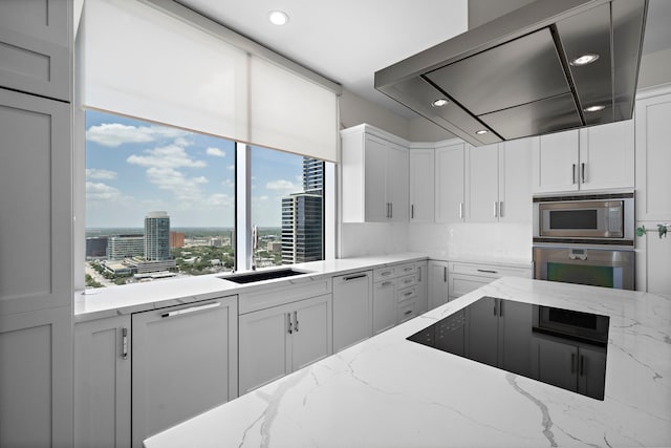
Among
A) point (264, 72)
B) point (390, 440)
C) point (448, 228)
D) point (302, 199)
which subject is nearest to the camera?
point (390, 440)

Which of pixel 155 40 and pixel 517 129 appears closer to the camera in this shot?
pixel 517 129

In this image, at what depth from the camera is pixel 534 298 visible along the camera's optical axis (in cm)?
162

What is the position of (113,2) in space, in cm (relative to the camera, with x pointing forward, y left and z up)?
(186, 131, 131)

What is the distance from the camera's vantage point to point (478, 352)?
1.00m

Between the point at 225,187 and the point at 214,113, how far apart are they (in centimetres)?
58

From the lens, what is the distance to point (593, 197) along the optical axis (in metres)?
2.64

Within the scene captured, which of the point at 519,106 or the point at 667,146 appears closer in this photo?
the point at 519,106

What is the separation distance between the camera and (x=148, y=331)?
1.57 meters

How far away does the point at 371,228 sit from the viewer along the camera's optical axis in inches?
153

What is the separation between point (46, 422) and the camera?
1.19 meters

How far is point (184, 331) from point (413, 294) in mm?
2507

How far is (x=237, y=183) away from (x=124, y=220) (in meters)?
0.90

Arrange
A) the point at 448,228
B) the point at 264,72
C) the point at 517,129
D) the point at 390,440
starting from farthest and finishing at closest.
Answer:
the point at 448,228, the point at 264,72, the point at 517,129, the point at 390,440

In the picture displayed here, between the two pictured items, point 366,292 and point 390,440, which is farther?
point 366,292

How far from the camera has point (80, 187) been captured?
6.07 ft

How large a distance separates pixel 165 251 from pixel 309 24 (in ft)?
6.49

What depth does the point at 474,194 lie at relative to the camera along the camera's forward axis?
3.58 metres

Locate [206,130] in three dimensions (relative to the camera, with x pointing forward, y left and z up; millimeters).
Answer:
(2297, 948, 683)

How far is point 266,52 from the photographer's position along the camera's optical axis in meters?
2.62

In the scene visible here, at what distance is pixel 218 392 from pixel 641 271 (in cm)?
318

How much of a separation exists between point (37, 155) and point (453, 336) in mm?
1678

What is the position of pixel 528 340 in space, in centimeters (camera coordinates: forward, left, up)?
(110, -68, -41)
